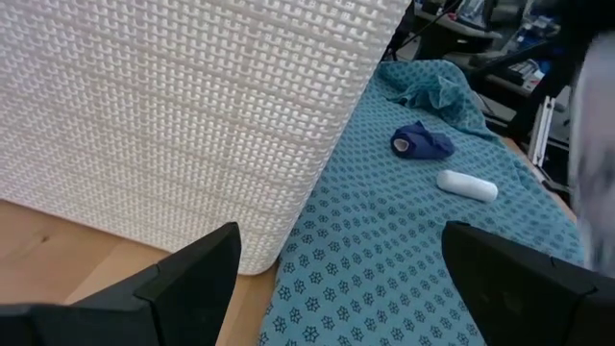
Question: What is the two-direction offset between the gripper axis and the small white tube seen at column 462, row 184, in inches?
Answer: It's 7.3 inches to the right and 3.5 inches down in the gripper's frame.

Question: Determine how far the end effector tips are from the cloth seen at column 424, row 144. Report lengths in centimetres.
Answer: 36.9 centimetres, roughly.

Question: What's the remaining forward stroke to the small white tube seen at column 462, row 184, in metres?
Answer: Approximately 0.275 metres.

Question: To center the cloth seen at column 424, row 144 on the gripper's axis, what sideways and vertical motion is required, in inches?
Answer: In the tool frame, pointing the fingers straight at the cloth seen at column 424, row 144 calls for a shift of 5.9 inches to the right and 2.1 inches down.

